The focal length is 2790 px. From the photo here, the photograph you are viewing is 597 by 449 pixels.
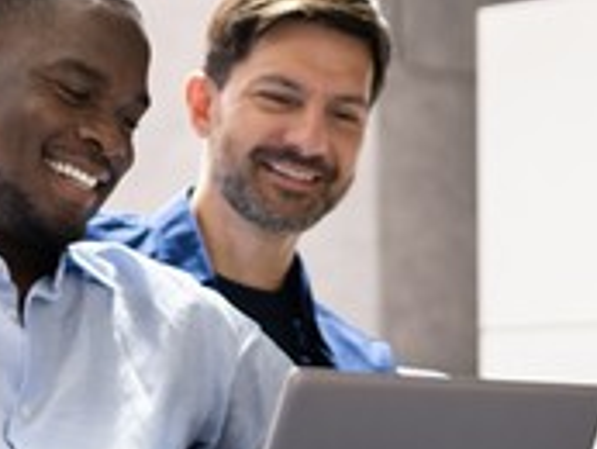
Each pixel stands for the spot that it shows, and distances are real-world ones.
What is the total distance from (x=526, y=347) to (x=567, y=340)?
84mm

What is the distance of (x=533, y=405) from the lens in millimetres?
2091

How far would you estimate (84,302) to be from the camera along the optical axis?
2402 mm

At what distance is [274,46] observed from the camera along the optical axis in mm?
2818

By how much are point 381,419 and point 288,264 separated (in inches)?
34.2

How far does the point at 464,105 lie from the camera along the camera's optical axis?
520 cm

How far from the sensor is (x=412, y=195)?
507cm

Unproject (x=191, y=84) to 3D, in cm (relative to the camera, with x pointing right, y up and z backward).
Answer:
(-11, 15, -296)

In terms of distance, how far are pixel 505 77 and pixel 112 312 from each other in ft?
8.10

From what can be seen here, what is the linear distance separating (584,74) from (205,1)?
887 mm

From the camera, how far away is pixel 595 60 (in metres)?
4.67

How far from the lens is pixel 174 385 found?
2.39m

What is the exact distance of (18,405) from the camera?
230 centimetres

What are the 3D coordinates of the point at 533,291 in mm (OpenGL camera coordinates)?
(390, -113, -4703)

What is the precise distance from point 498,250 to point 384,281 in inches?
11.7

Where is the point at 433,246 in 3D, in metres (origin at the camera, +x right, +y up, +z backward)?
(0.24, -0.04, -5.10)

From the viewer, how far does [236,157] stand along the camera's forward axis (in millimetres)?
2804
